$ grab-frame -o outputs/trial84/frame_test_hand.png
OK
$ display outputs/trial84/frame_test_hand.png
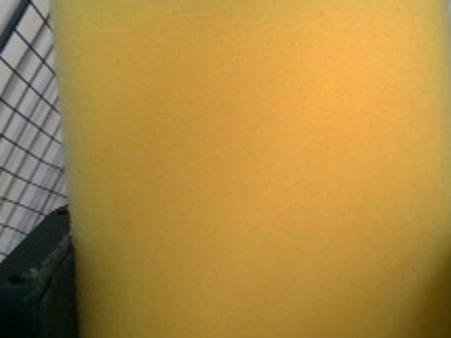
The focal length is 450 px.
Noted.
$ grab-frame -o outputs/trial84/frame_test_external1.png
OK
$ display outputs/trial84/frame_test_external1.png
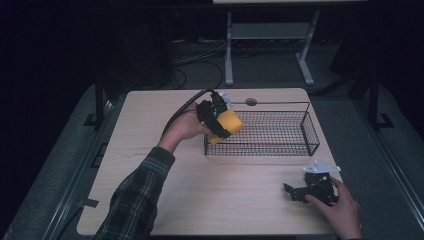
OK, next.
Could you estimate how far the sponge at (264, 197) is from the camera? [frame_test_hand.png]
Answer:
7.2 cm
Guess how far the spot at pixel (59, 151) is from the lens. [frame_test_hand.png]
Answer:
24.3 cm
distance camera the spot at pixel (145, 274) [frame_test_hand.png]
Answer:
7.3 cm
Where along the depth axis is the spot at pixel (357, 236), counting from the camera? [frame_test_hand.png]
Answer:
7.3 cm
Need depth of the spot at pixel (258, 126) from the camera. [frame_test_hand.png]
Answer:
7.1 cm
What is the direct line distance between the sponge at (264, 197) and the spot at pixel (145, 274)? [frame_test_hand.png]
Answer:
2.3 cm
